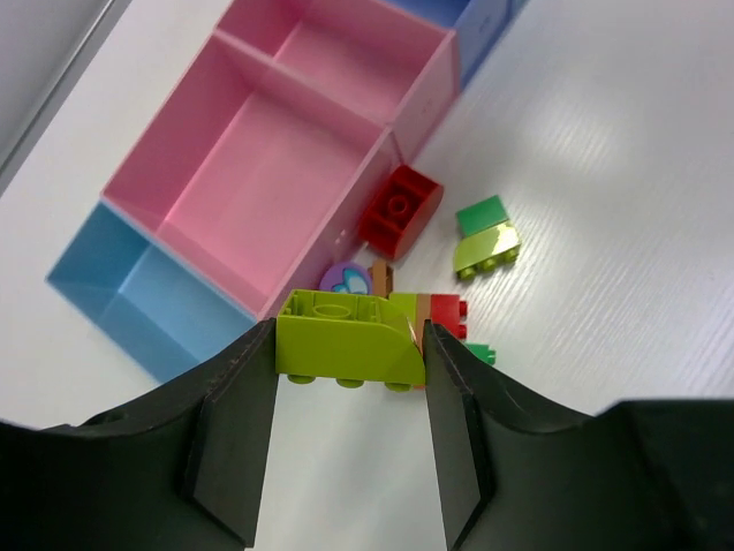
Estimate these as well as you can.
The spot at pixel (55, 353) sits 403 mm from the camera.
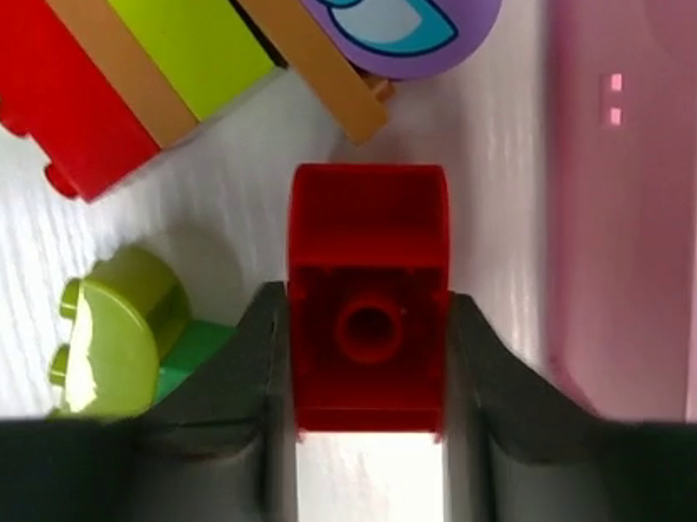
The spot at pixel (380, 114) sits 133 mm from the camera.
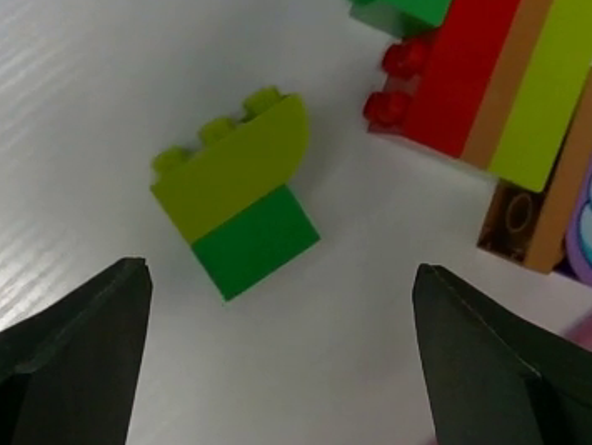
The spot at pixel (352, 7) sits 199 mm from the camera.
